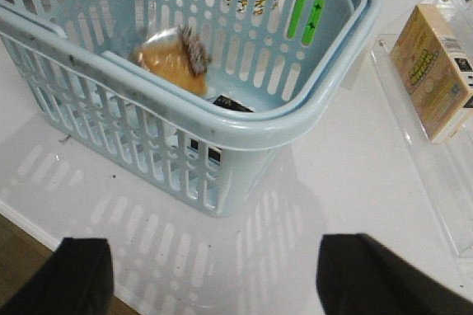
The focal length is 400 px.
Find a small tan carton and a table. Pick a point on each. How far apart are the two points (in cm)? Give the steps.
Small tan carton: pixel (440, 70), depth ~ 46.0 cm
Table: pixel (292, 207), depth ~ 42.4 cm
Offset in the image plane ~ 22.9 cm
Depth offset = 46.0 - 42.4 = 3.6 cm
Total distance = sqrt(offset in the image plane**2 + depth offset**2) = sqrt(22.9**2 + 3.6**2) = 23.2 cm
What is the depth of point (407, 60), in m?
0.52
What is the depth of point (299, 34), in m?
0.41
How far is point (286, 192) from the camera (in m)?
0.43
